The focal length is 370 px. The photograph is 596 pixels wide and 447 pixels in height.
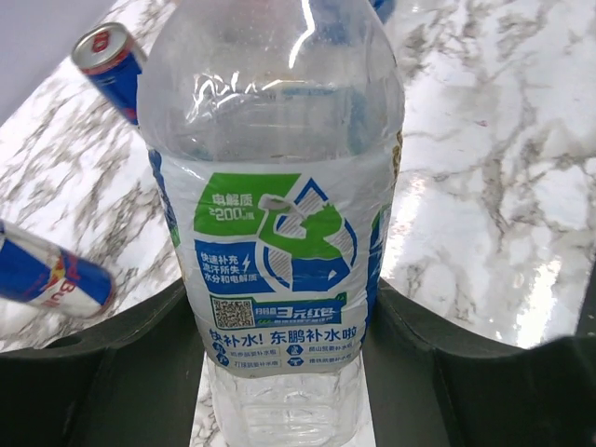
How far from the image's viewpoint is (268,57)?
0.069m

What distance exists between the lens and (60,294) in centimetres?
29.5

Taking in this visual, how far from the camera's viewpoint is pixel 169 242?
0.358m

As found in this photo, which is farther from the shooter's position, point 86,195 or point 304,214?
point 86,195

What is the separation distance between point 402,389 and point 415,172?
0.896 feet

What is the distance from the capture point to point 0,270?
0.249 meters

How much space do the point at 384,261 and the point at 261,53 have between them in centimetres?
25.1

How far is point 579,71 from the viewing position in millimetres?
335

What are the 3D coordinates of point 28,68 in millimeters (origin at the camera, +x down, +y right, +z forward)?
(-234, -399, 529)

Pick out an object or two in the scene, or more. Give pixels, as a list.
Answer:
- clear bottle (279,187)

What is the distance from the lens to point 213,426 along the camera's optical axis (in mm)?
275

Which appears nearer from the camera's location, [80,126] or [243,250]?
[243,250]

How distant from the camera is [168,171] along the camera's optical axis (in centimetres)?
7.6

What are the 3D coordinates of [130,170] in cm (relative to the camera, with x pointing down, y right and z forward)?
(-6.5, -19.3, 41.3)

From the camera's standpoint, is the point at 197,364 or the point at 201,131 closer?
the point at 201,131

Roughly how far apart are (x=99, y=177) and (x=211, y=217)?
1.342ft

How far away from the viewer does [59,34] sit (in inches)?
21.51

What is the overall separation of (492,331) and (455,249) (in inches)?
2.64
